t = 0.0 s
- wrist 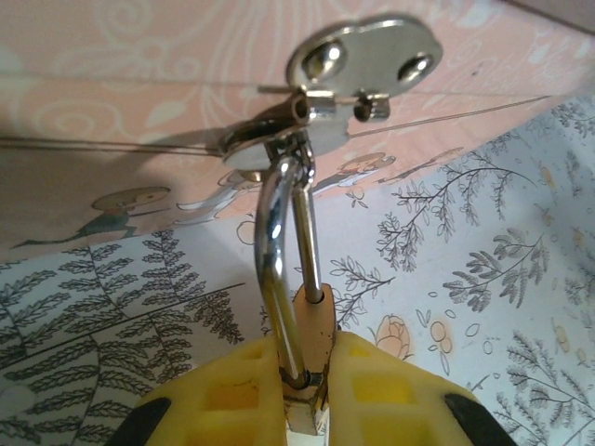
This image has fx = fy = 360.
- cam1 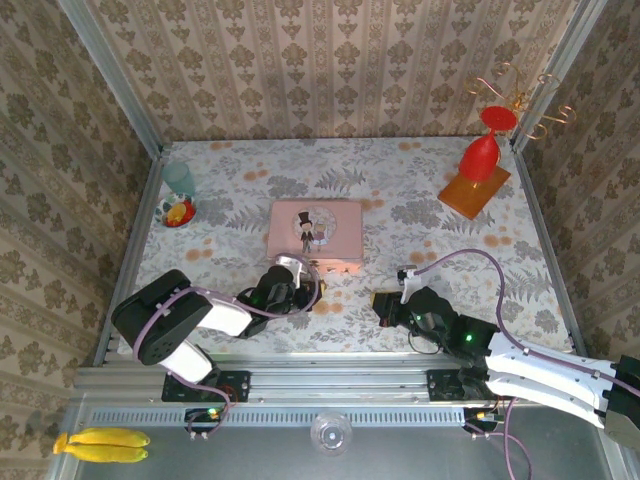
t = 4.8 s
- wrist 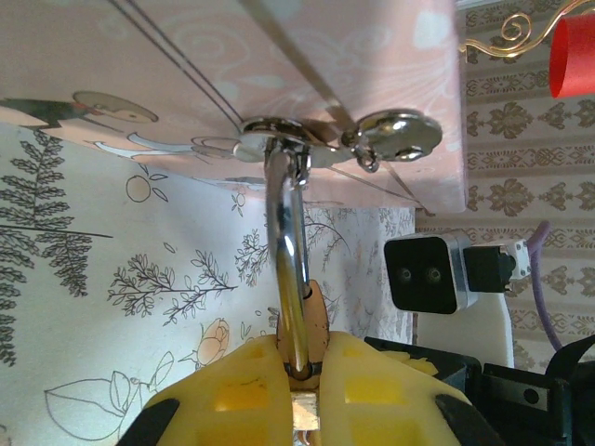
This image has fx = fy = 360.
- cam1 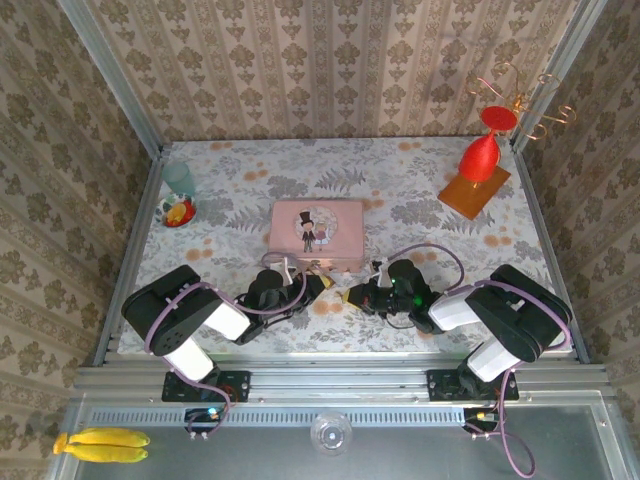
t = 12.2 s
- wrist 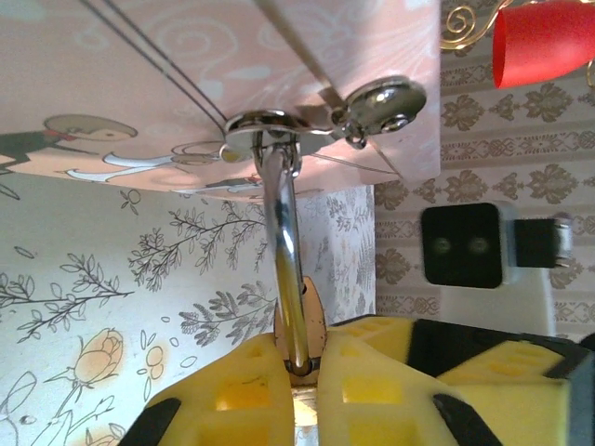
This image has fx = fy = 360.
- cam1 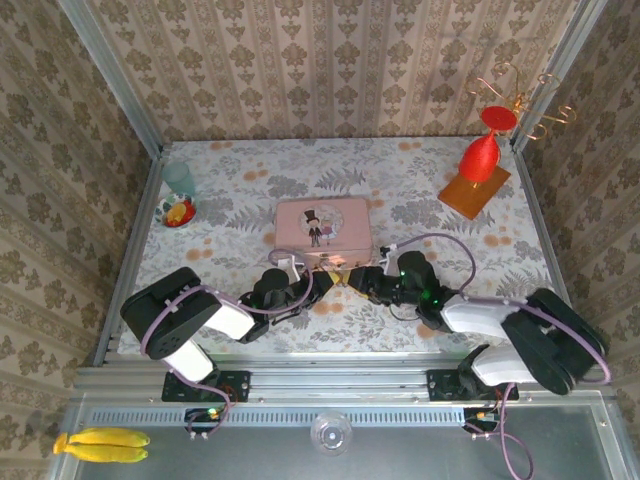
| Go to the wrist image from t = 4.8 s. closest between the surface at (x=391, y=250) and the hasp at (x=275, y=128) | the hasp at (x=275, y=128) |
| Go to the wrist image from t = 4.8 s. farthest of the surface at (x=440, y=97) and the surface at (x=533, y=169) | the surface at (x=533, y=169) |
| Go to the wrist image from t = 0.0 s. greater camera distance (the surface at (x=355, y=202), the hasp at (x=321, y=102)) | the surface at (x=355, y=202) |
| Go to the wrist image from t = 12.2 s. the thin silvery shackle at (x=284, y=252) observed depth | 0.076 m |
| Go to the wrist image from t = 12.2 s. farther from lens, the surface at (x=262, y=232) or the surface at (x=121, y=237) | the surface at (x=262, y=232) |
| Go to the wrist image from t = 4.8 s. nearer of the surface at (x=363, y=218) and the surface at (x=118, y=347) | the surface at (x=118, y=347) |
